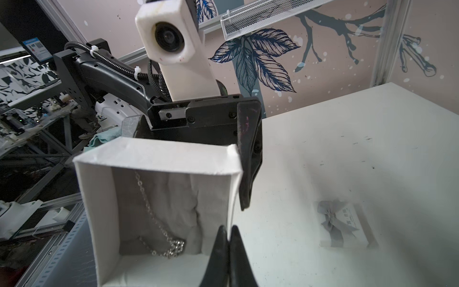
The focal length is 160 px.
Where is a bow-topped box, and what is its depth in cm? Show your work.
Location: (341, 232)
Endpoints: (319, 227), (359, 222)
Size in pixels = √((359 - 319)² + (227 - 222)²) = 40 px
Actual size ≈ 7.2 cm
Depth = focal length × actual size / size in pixels = 160 × 7.2 / 40 = 28.8 cm
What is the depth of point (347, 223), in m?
0.301
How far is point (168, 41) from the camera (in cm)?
11.7
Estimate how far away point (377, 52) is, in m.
0.596
